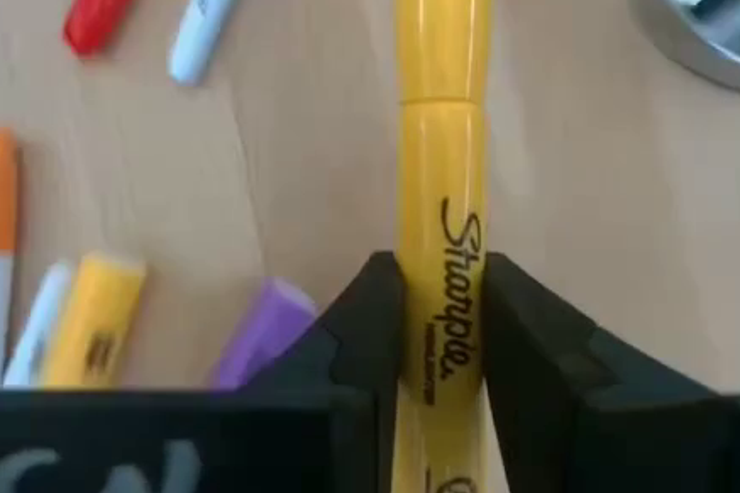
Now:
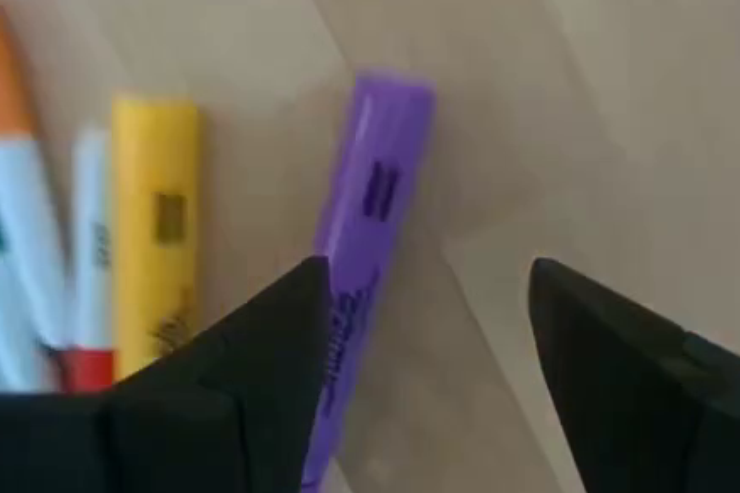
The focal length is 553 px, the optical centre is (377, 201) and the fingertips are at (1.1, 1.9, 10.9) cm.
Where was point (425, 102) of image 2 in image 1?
[303, 318]
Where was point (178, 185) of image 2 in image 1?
[113, 327]
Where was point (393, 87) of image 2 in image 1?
[285, 302]
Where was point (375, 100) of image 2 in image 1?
[271, 306]
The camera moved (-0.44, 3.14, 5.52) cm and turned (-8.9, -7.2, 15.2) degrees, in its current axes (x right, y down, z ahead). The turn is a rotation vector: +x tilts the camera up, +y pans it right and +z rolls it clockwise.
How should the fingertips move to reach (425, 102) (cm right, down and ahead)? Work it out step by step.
In image 1: (303, 318)
Lens distortion: small
Without the rotation = (303, 318) rotated by (8.9, 7.2, -15.2) degrees = (394, 237)
Parallax in y = 237 - 102 = 135 px
Pixels from centre = 237 - 201 = 36 px
Depth = (focal length * move down - pixels from centre * move ahead) / parallax = (553 * 3.14 - 36 * 5.52) / 135 = (1736.42 - 198.72) / 135 = 1537.7 / 135 = 11.4 cm
Right of the camera = (x - centre x) * depth / focal length = (425 - 377) * 11.4 / 553 = 1.0 cm
Down from the camera = (y - centre y) * depth / focal length = (102 - 201) * 11.4 / 553 = -2.0 cm
Offset = (right, down, depth) - fingertips = (1.0, -2.0, 11.4) - (1.1, 1.9, 10.9) = (-0.1, -3.9, 0.5) cm
Between the fingers? no
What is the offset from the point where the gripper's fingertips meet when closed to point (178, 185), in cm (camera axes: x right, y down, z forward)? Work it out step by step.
In image 1: (113, 327)
Lens distortion: small
Without the rotation = (113, 327) rotated by (8.9, 7.2, -15.2) degrees = (227, 287)
Parallax in y = 287 - 185 = 102 px
Pixels from centre = 287 - 201 = 86 px
Depth = (focal length * move down - pixels from centre * move ahead) / parallax = (553 * 3.14 - 86 * 5.52) / 102 = (1736.42 - 474.72) / 102 = 1261.7 / 102 = 12.4 cm
Right of the camera = (x - centre x) * depth / focal length = (178 - 377) * 12.4 / 553 = -4.5 cm
Down from the camera = (y - centre y) * depth / focal length = (185 - 201) * 12.4 / 553 = -0.4 cm
Offset = (right, down, depth) - fingertips = (-4.5, -0.4, 12.4) - (1.1, 1.9, 10.9) = (-5.6, -2.3, 1.5) cm
Between the fingers? no
